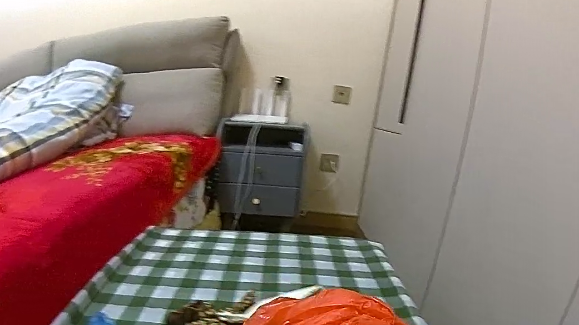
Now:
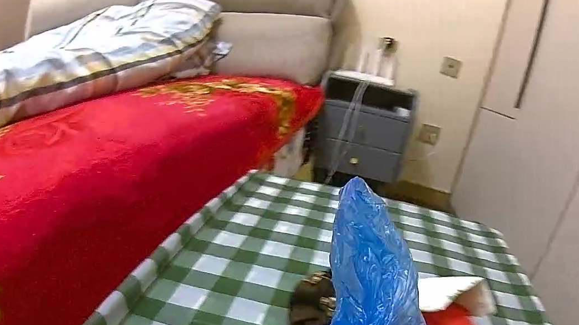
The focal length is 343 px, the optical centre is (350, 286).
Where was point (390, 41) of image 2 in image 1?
[281, 80]
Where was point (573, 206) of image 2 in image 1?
[455, 204]
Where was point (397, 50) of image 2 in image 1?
[288, 87]
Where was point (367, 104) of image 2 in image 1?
[262, 144]
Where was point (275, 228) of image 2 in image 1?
[165, 274]
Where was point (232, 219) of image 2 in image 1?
[130, 273]
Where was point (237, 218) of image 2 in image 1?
[134, 271]
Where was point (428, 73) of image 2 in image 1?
[321, 104]
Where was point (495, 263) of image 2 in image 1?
[367, 272]
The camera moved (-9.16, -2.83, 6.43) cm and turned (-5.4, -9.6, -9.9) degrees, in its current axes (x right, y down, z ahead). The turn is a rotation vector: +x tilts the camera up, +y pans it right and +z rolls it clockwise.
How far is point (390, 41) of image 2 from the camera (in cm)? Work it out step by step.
Same point in image 1: (281, 80)
Lens distortion: too large to triangulate
Depth ≈ 118.2 cm
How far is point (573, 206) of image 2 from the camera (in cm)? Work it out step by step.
Same point in image 1: (455, 204)
Lens distortion: too large to triangulate
Depth ≈ 63.8 cm
